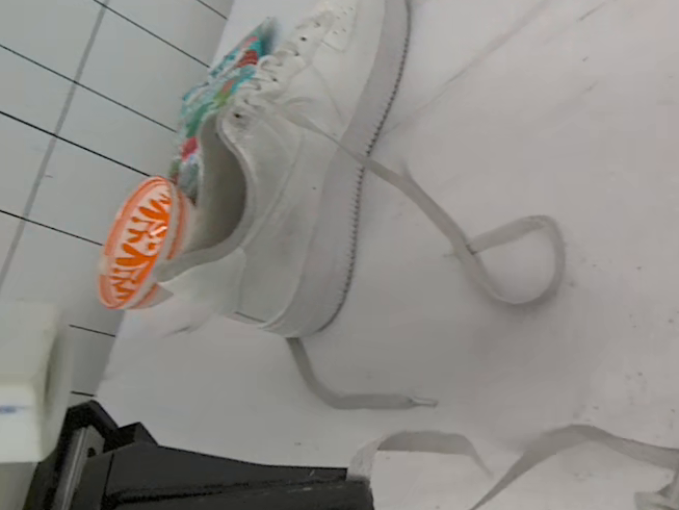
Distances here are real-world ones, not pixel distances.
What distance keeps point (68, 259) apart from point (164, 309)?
142 mm

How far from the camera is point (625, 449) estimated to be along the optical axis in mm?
315

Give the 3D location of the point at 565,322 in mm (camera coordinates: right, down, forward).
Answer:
(124, 35, 371)

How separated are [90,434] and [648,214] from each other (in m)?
0.264

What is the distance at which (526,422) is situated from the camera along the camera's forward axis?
37.3 cm

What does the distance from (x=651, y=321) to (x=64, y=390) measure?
252 mm

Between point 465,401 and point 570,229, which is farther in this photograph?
point 465,401

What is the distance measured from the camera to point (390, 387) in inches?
18.43

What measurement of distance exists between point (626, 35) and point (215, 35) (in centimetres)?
61.2

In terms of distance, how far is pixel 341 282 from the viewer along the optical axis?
531 millimetres

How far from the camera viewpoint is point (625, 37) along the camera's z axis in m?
0.396

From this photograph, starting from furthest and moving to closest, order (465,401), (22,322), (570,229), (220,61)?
(220,61) > (465,401) > (570,229) > (22,322)

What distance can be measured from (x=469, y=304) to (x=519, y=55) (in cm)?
16.4

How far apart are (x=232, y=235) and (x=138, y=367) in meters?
0.298

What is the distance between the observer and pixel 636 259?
345 millimetres

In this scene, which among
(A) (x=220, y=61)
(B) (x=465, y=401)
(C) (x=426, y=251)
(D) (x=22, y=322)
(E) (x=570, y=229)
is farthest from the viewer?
(A) (x=220, y=61)

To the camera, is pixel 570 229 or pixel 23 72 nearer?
pixel 570 229

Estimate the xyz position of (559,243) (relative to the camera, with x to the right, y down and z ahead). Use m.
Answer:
(0.127, -0.007, 0.388)

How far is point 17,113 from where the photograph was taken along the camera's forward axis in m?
0.801

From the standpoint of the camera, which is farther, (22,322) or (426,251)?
(426,251)

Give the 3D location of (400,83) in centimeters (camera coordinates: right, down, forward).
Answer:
(5.2, -12.5, 56.3)

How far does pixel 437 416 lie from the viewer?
427mm

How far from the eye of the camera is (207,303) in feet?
1.653
